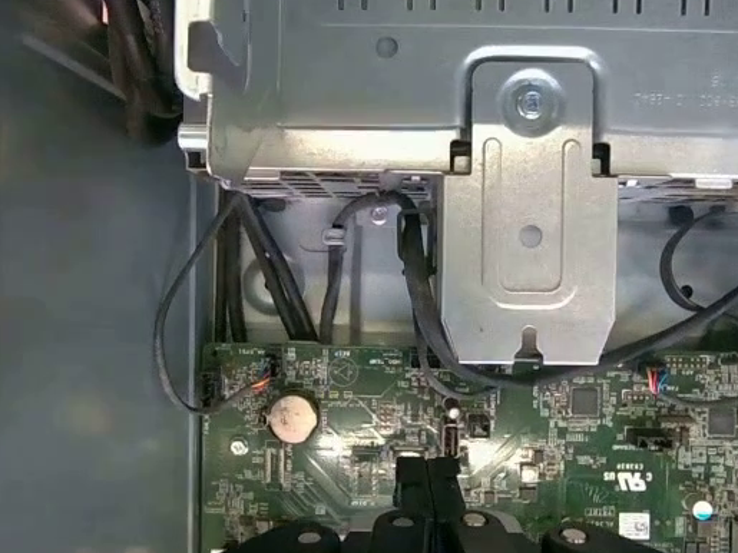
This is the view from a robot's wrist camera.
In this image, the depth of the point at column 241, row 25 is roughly 0.117 m.
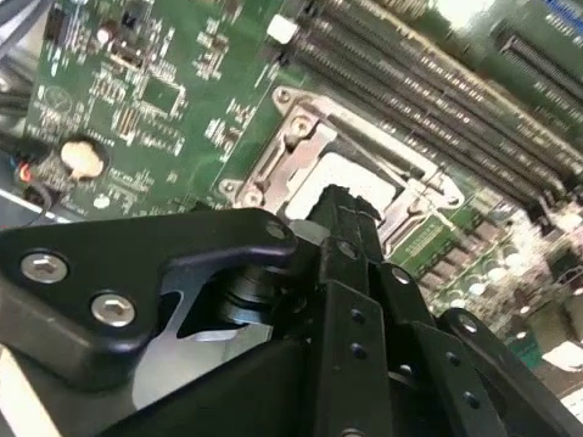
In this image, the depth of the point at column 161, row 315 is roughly 0.093 m.
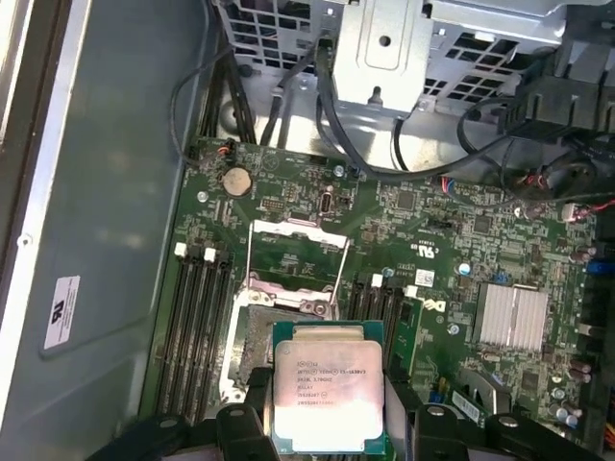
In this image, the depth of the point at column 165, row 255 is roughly 0.271 m.
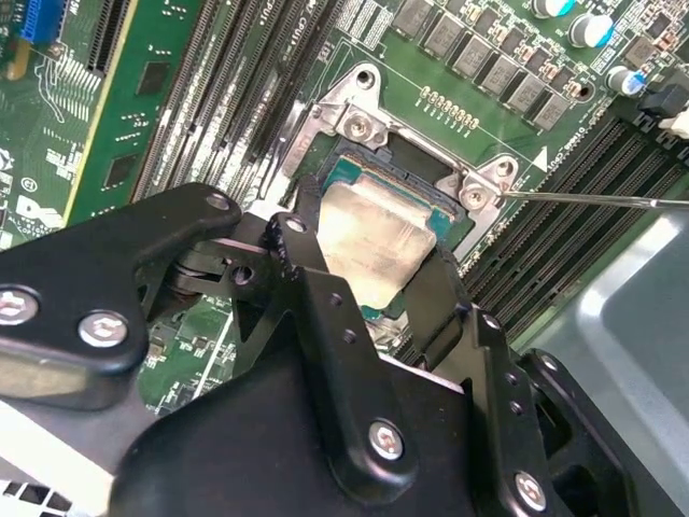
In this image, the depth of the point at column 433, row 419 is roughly 0.080 m.
